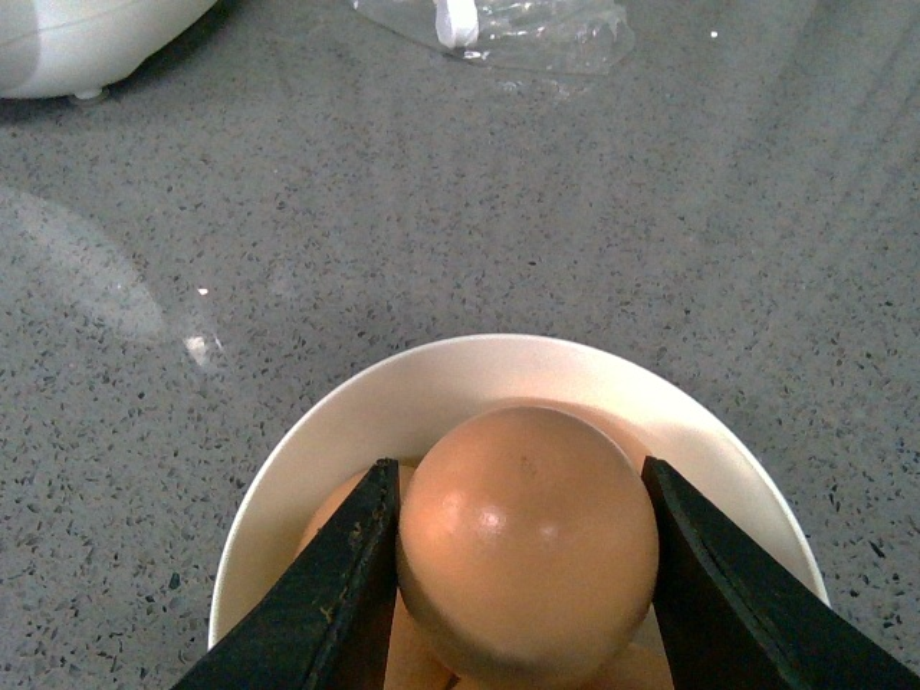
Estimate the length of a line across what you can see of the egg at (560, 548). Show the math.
Real span ~ 3.8 cm
Opposite edges: (397, 548), (657, 548)
Apparent span = 657 - 397 = 260 px
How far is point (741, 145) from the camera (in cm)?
27.7
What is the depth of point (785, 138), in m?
0.282
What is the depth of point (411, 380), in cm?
13.7
